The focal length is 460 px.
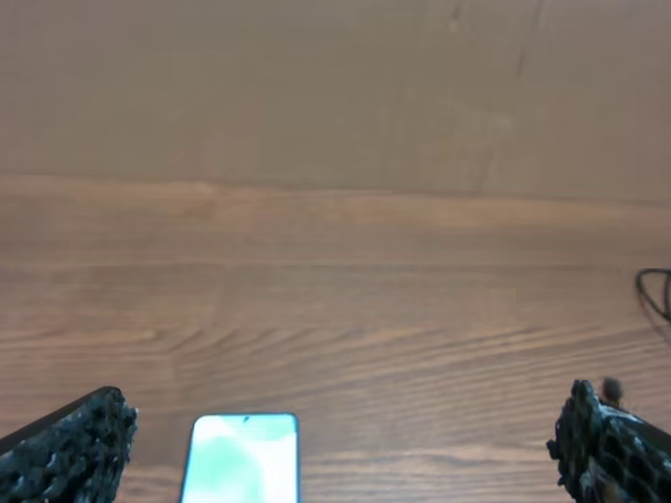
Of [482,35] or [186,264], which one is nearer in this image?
[186,264]

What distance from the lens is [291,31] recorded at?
502 millimetres

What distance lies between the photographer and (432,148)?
1.992 ft

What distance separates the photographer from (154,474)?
0.31 meters

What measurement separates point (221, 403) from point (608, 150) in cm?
61.7

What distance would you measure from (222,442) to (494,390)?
8.92 inches

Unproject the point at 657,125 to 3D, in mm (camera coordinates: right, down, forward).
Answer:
(454, -178, 619)

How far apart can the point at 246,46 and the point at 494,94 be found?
0.31 m

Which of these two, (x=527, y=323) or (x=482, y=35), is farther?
(x=482, y=35)

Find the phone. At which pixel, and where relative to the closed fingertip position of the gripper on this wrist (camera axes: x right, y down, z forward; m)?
[242,456], offset (-0.066, 0.106, 0.217)

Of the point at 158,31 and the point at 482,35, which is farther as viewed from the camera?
the point at 482,35

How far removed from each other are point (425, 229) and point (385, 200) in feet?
0.25

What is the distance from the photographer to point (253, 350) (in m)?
0.40

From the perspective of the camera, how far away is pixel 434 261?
1.705 ft

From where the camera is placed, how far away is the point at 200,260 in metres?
0.48

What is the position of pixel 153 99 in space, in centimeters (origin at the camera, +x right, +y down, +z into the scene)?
(-21.0, -17.5, 53.1)

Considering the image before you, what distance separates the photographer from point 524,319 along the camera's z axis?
1.510 ft

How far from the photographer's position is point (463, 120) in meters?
0.59
